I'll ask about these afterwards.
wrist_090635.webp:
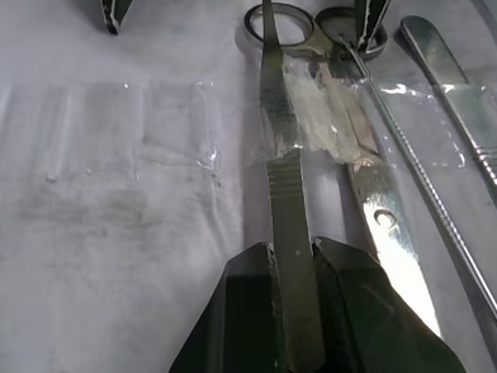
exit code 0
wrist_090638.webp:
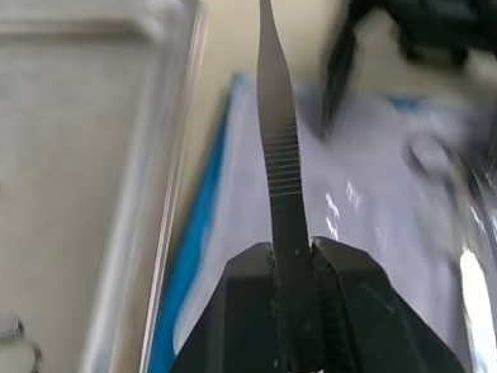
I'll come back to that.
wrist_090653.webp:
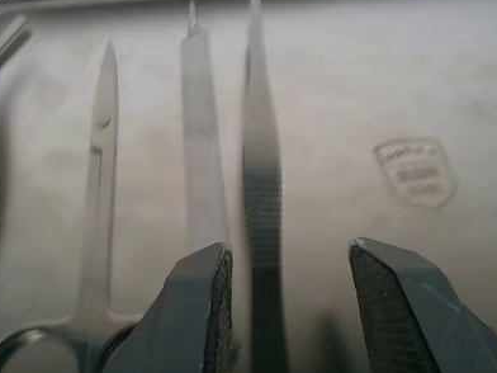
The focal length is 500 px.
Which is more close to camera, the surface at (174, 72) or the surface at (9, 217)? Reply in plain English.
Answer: Out of the surface at (174, 72) and the surface at (9, 217), closest to the camera is the surface at (9, 217).
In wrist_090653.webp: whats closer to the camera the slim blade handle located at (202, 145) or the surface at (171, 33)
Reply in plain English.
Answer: Between the slim blade handle located at (202, 145) and the surface at (171, 33), the one closer to the camera is the slim blade handle located at (202, 145).
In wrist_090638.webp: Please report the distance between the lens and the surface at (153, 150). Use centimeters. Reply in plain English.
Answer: The distance between the lens and the surface at (153, 150) is 24.7cm.
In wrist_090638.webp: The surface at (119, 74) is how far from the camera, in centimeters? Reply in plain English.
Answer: The depth of the surface at (119, 74) is 29.1cm.
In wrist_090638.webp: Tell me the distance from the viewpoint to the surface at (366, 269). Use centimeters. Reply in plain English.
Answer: The surface at (366, 269) lies at roughly 8.0cm from the camera.
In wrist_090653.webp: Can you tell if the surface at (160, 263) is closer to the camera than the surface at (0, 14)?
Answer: yes
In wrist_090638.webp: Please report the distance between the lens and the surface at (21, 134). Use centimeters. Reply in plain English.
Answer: The surface at (21, 134) is at a depth of 26.8cm.
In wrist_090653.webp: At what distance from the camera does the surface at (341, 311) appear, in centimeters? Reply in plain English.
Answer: The depth at the surface at (341, 311) is 10.6cm.
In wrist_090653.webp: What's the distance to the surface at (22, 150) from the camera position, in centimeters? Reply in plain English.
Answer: The distance between the lens and the surface at (22, 150) is 12.8cm.
